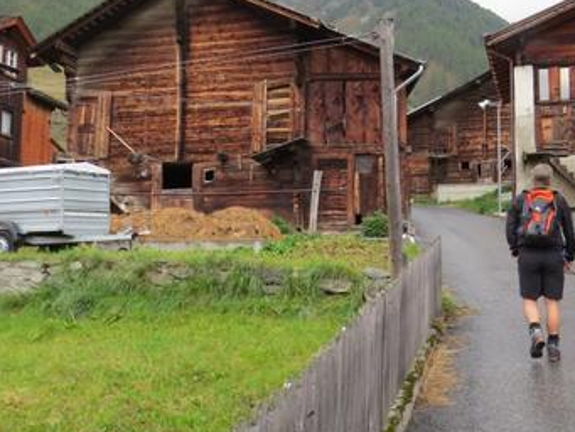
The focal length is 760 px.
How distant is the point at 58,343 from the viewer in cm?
1099

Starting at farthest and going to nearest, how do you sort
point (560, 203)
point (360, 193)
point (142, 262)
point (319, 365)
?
point (360, 193), point (142, 262), point (560, 203), point (319, 365)

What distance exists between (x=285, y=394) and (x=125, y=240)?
1571 centimetres

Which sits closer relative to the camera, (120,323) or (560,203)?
(560,203)

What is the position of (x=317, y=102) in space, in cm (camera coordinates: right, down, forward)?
(96, -363, 2416)

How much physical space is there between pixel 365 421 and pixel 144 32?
23.0 metres

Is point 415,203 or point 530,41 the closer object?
point 530,41

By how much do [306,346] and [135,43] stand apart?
18872 mm

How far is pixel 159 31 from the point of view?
2578 cm

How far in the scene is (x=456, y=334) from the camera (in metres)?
10.1

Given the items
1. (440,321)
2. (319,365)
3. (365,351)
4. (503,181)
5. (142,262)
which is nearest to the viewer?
(319,365)

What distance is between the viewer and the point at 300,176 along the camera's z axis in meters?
24.1

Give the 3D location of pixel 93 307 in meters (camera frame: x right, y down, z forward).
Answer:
(-3.27, 1.55, 12.88)

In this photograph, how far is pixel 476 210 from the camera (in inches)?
1538

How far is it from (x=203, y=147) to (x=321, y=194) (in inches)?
166

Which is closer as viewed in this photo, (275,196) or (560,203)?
(560,203)

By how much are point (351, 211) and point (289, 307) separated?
12354 millimetres

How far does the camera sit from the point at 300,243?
16796 mm

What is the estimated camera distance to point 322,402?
3641 mm

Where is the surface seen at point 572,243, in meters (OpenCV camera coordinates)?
(3.02, 0.29, 8.20)

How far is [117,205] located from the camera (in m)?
25.2

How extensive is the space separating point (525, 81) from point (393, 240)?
17365mm

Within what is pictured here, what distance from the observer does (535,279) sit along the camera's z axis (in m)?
8.09
